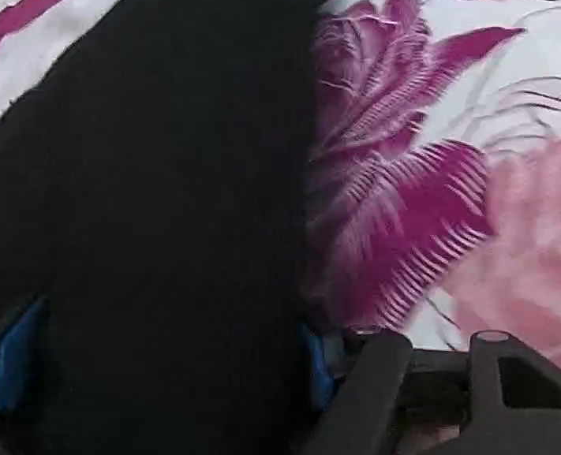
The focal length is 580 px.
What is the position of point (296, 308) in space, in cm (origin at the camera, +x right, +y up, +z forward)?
(0.4, -1.7, 12.0)

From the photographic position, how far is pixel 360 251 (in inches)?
5.85

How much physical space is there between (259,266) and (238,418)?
3.1 cm

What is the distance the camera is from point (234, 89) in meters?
0.14

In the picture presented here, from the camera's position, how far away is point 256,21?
15.1cm

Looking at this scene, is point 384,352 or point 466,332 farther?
point 466,332

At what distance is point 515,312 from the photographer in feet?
0.38

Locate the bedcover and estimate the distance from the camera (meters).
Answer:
(540, 154), 0.127 meters

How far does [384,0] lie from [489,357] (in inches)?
5.56

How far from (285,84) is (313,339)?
66 millimetres

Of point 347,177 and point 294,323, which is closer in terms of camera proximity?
point 294,323

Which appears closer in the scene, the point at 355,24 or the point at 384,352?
the point at 384,352

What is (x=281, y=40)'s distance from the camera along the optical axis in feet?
0.49

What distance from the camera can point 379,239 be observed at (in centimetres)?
14.7

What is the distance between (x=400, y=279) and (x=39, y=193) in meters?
0.10

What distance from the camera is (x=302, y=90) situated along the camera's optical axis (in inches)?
5.89

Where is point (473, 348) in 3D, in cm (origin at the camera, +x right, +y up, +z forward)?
(3.2, -2.0, 9.2)

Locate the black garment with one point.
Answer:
[177,122]

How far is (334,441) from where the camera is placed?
68 mm
